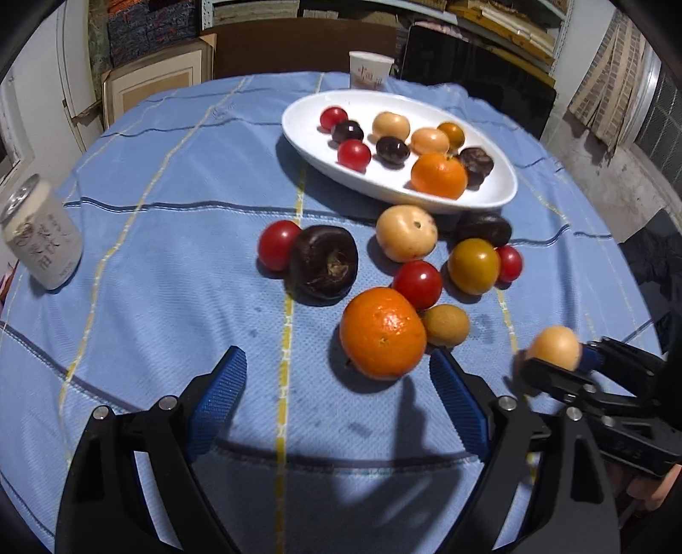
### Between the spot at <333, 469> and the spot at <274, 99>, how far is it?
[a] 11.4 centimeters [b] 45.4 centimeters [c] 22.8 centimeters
b

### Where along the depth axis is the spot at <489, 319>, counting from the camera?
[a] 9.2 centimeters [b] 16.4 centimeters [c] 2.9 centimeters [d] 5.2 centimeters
b

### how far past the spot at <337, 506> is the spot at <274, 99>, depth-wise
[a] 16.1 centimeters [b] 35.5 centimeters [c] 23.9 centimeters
c

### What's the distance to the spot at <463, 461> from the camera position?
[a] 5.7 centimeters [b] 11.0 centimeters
b

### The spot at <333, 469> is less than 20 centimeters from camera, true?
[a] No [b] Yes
b

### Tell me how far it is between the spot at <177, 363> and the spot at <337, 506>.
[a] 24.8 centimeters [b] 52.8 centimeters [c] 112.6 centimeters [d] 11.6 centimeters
d

